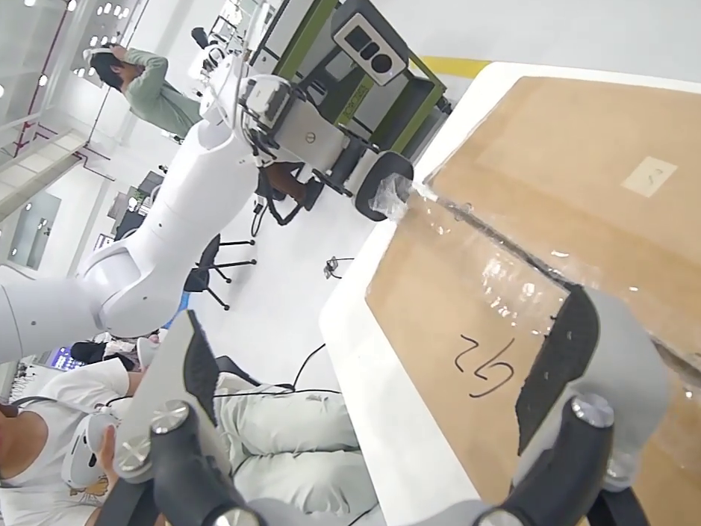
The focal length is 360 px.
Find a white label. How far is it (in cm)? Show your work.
Location: (652, 173)
Opposite edges: (635, 192), (662, 161)
Size in the image = √((662 − 635)² + (192 − 161)²) = 41 px
Physical size ≈ 2.1 cm
Depth = focal length × physical size ÷ size in the image = 360 × 2.1 ÷ 41 = 18.4 cm
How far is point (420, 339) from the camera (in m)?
0.278
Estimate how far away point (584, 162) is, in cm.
20.7
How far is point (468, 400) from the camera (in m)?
0.224
